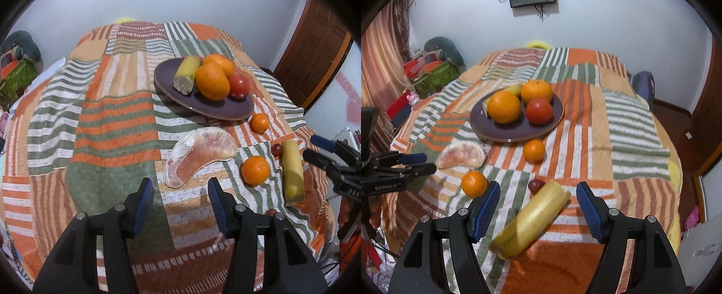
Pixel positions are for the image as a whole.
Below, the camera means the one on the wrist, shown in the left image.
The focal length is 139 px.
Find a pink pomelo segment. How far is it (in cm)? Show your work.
Position in the image: (198, 156)
Opposite edges: (185, 135), (203, 167)
Span in pixels = √((203 − 185)² + (167 − 135)²) = 37 px
True span ≈ 4.3 cm
Distance = focal length × true span ÷ span in pixels = 139 × 4.3 ÷ 37 = 16.2 cm
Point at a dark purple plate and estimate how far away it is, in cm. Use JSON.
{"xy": [216, 108], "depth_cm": 21.3}
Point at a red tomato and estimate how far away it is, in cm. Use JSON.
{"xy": [239, 86], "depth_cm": 21.6}
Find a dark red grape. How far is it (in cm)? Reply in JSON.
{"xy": [276, 149], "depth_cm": 19.1}
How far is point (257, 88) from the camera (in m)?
0.29
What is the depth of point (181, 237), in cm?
11.4
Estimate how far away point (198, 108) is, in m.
0.20
